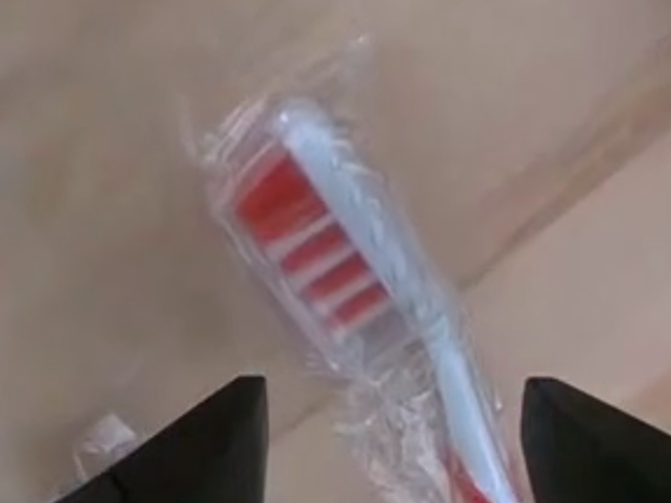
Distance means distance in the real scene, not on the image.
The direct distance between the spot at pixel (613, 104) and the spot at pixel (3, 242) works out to 10.1 centimetres.
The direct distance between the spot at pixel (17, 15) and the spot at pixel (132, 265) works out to 3.7 centimetres.
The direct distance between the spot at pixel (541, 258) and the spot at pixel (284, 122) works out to 5.5 centimetres.
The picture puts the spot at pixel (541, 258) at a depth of 13.8 centimetres.
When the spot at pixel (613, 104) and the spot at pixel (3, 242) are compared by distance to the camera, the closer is the spot at pixel (3, 242).
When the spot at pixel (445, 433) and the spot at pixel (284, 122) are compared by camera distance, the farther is the spot at pixel (445, 433).
